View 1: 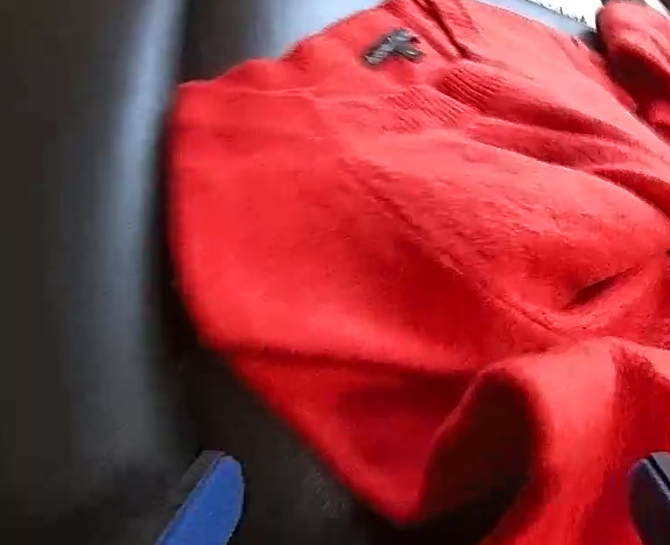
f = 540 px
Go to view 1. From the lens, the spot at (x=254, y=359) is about 17cm away.
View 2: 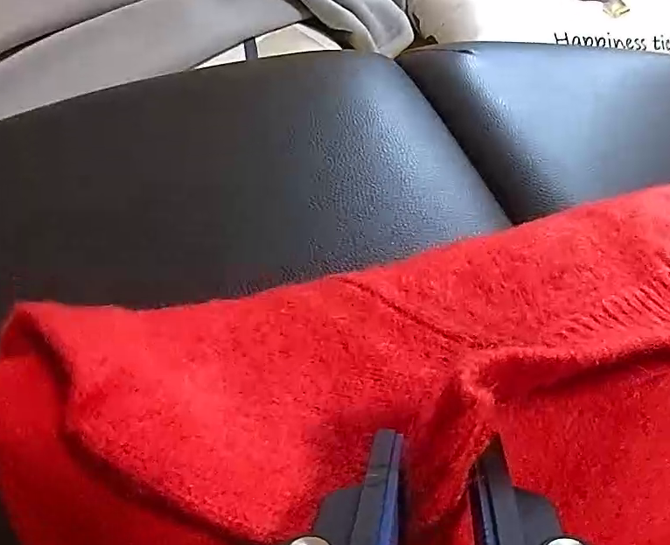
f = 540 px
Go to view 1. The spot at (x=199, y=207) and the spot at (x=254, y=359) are 6cm apart.
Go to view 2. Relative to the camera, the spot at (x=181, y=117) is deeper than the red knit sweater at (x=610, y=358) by 16cm.
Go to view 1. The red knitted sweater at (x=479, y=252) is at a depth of 19cm.
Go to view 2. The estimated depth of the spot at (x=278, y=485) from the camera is 11cm.
